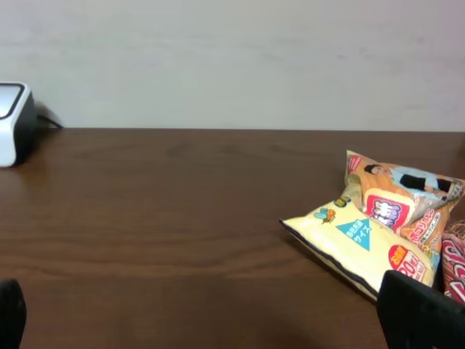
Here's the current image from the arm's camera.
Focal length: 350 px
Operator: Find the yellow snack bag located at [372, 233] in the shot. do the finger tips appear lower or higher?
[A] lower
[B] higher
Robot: [A] lower
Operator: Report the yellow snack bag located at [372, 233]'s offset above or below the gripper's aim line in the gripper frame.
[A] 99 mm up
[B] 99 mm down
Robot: [B] 99 mm down
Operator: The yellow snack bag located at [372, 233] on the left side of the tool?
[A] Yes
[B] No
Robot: [B] No
